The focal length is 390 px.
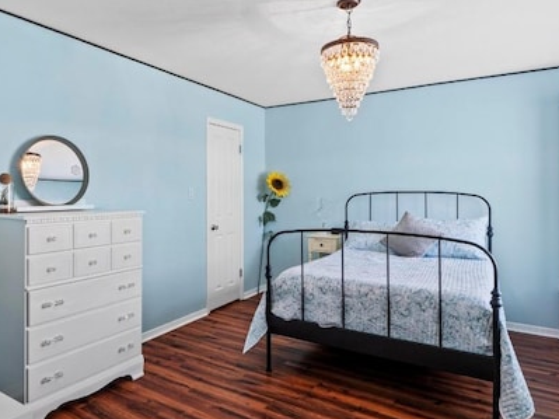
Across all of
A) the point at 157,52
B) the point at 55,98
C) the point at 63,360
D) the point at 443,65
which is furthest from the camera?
the point at 443,65

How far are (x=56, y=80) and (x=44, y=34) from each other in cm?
32

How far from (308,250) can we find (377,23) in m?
2.88

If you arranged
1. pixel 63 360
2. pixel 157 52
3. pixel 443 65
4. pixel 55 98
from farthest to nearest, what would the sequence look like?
pixel 443 65 > pixel 157 52 > pixel 55 98 > pixel 63 360

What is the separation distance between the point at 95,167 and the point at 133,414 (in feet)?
5.89

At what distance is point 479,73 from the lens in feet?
13.3

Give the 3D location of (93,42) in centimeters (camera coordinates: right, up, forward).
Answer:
(-145, 130, 289)

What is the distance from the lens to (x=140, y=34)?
2.77 m

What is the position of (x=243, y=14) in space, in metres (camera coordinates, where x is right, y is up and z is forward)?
(-0.25, 1.27, 2.54)

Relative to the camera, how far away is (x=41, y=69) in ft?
8.42

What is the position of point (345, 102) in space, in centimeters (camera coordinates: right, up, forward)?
(39, 65, 247)

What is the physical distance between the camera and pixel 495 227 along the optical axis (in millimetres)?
4170

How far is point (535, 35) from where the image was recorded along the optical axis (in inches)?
124

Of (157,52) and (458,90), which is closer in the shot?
(157,52)

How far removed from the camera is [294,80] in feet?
13.5

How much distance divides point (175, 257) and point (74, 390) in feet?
5.36

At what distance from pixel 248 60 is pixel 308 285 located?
2.00 metres

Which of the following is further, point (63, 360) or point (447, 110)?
point (447, 110)

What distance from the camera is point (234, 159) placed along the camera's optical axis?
15.6 feet

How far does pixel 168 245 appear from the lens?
372 centimetres

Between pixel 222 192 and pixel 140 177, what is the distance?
127 cm

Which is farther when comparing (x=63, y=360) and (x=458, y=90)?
(x=458, y=90)

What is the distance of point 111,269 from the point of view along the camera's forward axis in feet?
8.42
